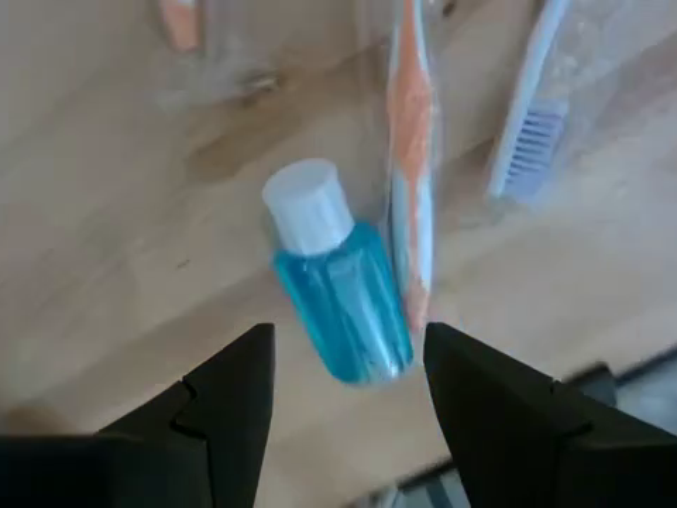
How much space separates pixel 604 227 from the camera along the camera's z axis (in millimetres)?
192

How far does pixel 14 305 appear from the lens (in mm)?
144

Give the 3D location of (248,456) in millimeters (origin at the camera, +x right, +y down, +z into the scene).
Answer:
(-16, 36, 79)

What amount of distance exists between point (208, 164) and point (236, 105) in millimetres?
20

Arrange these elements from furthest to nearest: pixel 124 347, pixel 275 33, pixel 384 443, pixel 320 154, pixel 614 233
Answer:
pixel 384 443
pixel 614 233
pixel 124 347
pixel 320 154
pixel 275 33

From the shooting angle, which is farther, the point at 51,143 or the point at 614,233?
the point at 614,233

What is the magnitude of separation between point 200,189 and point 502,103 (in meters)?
0.098

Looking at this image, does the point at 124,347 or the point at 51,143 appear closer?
the point at 51,143

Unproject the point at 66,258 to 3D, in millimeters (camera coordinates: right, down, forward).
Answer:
(-87, 2, 140)

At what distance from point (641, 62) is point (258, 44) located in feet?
0.398

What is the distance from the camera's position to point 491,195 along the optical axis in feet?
0.551

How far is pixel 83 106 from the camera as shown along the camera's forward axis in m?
0.116

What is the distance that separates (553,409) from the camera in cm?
6.7

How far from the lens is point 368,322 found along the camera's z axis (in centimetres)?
16.1

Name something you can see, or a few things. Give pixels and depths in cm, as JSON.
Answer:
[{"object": "orange-handled toothbrush", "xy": [406, 184], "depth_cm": 15.5}, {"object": "small blue tube", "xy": [336, 299], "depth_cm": 15.4}]

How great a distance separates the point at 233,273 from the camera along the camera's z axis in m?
0.159

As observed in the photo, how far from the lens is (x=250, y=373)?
78mm

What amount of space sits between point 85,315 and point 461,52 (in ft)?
0.488
